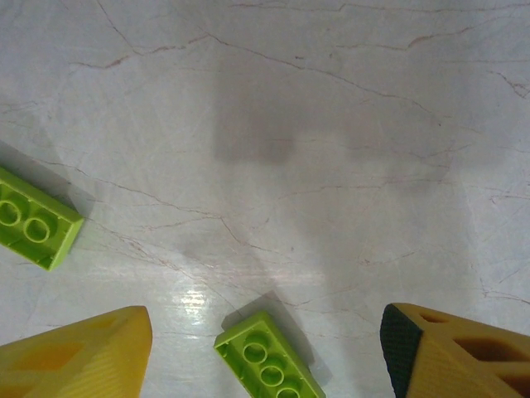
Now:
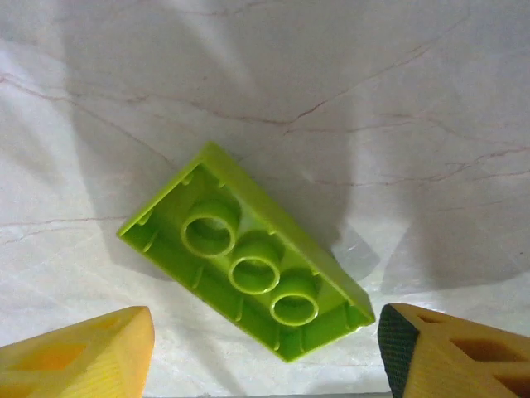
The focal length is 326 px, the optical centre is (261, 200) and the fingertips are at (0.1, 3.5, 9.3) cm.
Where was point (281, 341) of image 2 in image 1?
out of view
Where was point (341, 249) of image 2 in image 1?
[314, 368]
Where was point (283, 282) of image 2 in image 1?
[284, 382]
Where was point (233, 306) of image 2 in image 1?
[255, 392]
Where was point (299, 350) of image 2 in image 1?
out of view
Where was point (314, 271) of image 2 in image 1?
[301, 377]
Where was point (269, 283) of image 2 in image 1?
[278, 381]
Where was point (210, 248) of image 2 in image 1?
[253, 359]
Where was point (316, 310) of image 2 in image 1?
out of view
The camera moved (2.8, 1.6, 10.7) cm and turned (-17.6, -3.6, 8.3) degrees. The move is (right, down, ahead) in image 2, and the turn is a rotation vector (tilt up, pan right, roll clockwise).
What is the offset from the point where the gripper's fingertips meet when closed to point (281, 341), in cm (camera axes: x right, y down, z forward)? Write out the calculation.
Match in image 1: out of view, so can't triangulate
Estimated depth ≈ 10.0 cm
Right of the camera = (x - centre x) · depth / focal length = (281 - 261) · 10.0 / 326 = 0.6 cm
Down from the camera = (y - centre y) · depth / focal length = (341 - 200) · 10.0 / 326 = 4.3 cm
Offset = (right, down, depth) - fingertips = (0.6, 4.3, 10.0) - (0.1, 3.5, 9.3) = (0.5, 0.8, 0.7) cm
Between the fingers? maybe
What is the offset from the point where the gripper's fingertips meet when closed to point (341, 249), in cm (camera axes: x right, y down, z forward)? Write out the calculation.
Match in image 1: (314, 368)
Lens distortion: small
With the camera's turn undone = (314, 368) rotated by (17.6, 3.6, -8.3) degrees = (344, 247)
Parallax in x = 344 - 341 = 3 px, too small to triangulate
Estimated depth ≈ 9.4 cm
Right of the camera = (x - centre x) · depth / focal length = (341 - 261) · 9.4 / 326 = 2.3 cm
Down from the camera = (y - centre y) · depth / focal length = (249 - 200) · 9.4 / 326 = 1.4 cm
Offset = (right, down, depth) - fingertips = (2.3, 1.4, 9.4) - (0.1, 3.5, 9.3) = (2.2, -2.1, 0.1) cm
Between the fingers? maybe
